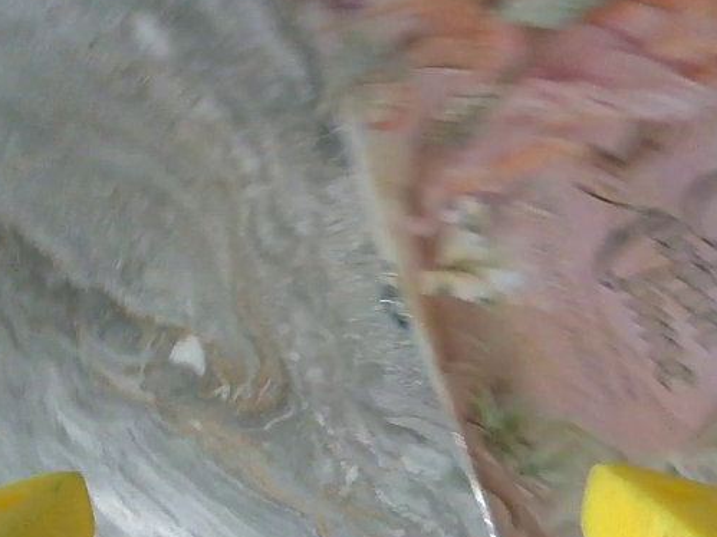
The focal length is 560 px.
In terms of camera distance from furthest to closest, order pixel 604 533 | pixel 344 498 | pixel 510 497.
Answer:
pixel 344 498 > pixel 510 497 > pixel 604 533

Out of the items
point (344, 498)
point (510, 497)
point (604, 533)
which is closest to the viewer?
point (604, 533)

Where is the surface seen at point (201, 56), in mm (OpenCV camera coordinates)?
(-85, -114, 301)

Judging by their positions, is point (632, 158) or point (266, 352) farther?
point (266, 352)

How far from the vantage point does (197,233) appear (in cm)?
29.4

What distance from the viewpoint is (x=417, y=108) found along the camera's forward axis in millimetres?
198

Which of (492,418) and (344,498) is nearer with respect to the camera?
(492,418)

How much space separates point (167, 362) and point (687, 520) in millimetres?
262

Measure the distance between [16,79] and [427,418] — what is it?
29.6 centimetres

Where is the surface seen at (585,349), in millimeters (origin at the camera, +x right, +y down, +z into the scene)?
(72, 26, 182)

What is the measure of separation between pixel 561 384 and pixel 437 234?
0.063m

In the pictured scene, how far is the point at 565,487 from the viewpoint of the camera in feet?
0.587

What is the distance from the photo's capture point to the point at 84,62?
0.309 m

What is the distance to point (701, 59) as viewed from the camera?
0.186 m

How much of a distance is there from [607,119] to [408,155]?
0.215 ft

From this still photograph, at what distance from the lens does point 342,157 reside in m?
0.287

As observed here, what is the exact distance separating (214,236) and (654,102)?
20.5cm

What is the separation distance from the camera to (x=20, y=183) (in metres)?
0.309

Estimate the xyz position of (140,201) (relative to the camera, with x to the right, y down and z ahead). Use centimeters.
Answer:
(-11.9, -3.6, 29.9)

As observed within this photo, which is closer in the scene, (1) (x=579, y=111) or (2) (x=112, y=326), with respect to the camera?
(1) (x=579, y=111)

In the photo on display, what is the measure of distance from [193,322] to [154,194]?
7.3 centimetres

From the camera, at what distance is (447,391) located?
0.611 ft

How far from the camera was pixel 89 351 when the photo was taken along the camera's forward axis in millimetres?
296
